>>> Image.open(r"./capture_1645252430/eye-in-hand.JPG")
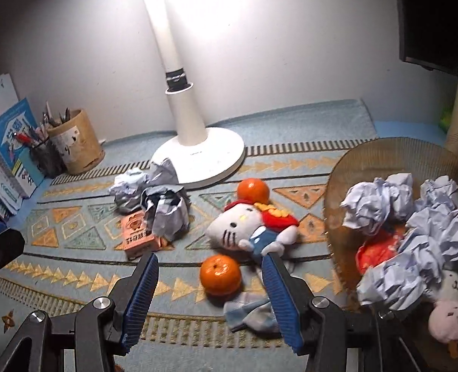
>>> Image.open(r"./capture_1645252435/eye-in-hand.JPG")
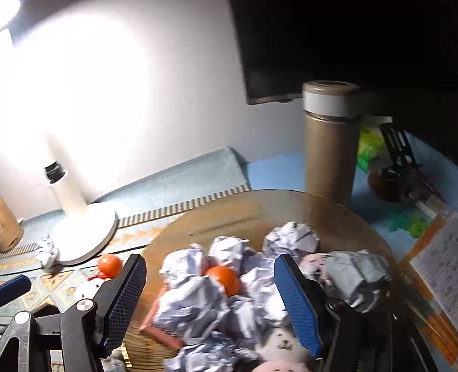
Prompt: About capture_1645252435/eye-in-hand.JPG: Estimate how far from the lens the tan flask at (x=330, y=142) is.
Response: around 23.7 centimetres

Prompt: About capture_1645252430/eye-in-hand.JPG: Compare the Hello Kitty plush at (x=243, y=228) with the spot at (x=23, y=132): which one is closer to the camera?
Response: the Hello Kitty plush at (x=243, y=228)

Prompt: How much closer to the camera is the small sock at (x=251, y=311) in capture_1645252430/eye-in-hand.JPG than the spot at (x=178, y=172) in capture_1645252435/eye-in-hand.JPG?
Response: 28.9 centimetres

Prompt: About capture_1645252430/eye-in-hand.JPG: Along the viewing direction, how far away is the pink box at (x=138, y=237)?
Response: around 24.9 centimetres

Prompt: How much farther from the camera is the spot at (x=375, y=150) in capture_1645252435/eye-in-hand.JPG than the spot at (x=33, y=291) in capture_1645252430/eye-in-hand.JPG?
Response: 16.9 centimetres

